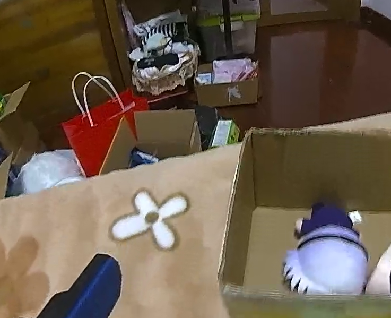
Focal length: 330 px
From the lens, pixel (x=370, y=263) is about 10.4 inches away.
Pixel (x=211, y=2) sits 51.9 inches from the camera.
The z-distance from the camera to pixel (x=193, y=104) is 47.8 inches.
